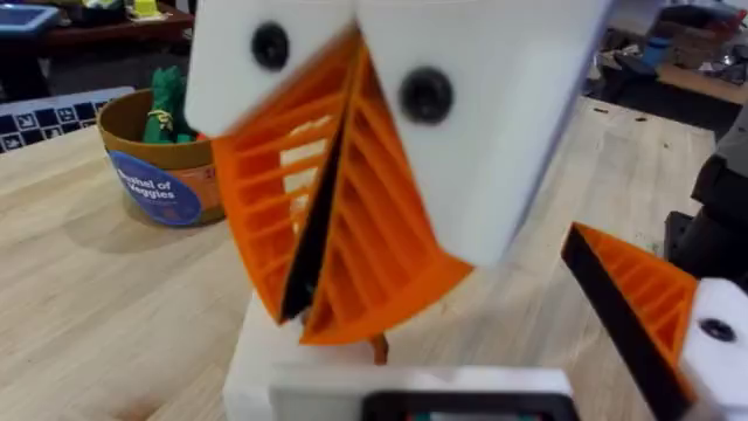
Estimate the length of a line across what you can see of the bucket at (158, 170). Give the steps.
Physical span ≈ 15.4 cm
Edges: (135, 92), (191, 225)
Apparent span = √((191 - 135)² + (225 - 92)²) = 144 px
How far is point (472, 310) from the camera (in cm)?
37.8
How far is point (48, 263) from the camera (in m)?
0.371
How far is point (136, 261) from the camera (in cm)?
38.4
